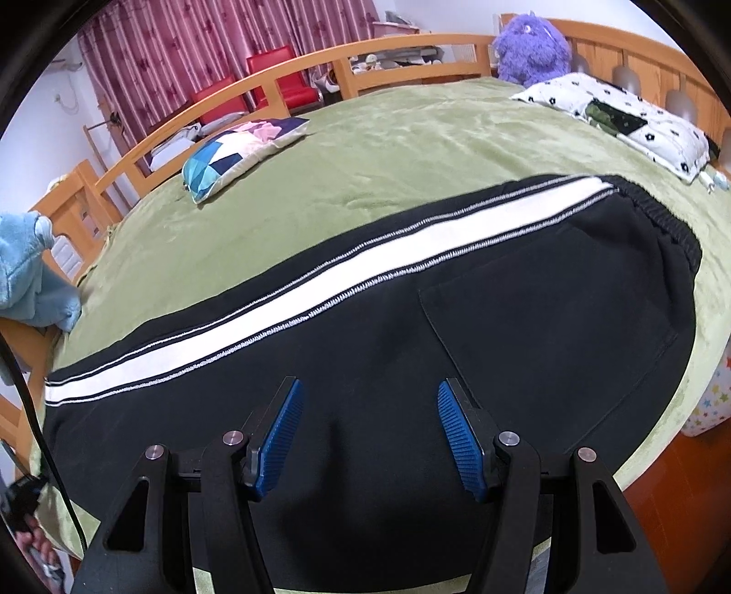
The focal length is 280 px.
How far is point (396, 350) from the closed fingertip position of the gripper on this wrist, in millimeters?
55

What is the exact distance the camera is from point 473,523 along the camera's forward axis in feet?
0.35

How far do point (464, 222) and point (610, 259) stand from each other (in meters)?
0.14

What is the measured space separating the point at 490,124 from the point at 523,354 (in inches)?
22.57

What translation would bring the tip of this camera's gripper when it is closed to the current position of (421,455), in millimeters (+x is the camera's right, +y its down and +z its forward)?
(26, 41, 8)

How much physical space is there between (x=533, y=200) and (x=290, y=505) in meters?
0.31

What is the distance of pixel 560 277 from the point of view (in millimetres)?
177

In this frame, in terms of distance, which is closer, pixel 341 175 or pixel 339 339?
pixel 339 339

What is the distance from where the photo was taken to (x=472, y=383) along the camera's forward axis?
15.5 cm

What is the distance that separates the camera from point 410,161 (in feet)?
1.34

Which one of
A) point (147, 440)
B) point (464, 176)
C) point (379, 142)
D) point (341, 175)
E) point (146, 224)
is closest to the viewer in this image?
point (147, 440)

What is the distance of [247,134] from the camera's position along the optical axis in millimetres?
560

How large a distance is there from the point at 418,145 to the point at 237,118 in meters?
1.63

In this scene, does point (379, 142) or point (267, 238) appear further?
point (379, 142)

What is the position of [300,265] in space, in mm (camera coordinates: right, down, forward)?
(-65, -42, 250)

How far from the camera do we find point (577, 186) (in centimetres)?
20.6

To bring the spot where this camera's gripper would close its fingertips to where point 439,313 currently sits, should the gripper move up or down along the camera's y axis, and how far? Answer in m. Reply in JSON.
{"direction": "up", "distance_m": 0.035}

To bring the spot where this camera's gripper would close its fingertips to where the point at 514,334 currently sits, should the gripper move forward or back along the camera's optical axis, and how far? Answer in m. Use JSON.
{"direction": "forward", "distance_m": 0.036}

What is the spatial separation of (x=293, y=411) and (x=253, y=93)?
233.1 cm

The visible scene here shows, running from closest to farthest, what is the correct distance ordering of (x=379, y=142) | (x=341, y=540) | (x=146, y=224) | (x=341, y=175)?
(x=341, y=540)
(x=341, y=175)
(x=379, y=142)
(x=146, y=224)

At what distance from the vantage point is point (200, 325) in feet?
0.78

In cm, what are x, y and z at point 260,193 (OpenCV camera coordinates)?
(-20.8, -22.0, 46.6)

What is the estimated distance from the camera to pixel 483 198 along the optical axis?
0.774ft

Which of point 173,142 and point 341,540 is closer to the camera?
point 341,540

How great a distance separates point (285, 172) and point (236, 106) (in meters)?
1.76

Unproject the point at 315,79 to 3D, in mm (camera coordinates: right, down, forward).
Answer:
(-382, -1604, 1435)

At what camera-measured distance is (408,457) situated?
0.14 metres
